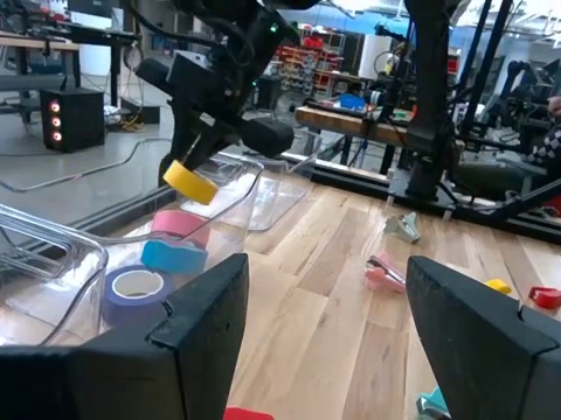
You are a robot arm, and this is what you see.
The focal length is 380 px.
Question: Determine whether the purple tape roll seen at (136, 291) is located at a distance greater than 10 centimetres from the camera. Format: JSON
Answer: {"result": true}

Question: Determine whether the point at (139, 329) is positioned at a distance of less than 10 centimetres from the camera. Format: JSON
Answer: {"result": true}

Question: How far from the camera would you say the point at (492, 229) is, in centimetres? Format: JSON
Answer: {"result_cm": 69.5}

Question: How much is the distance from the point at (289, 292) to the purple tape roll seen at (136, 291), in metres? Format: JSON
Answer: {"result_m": 0.157}

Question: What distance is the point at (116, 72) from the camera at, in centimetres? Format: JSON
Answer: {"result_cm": 434.0}

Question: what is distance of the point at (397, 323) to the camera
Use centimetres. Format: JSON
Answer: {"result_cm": 38.6}

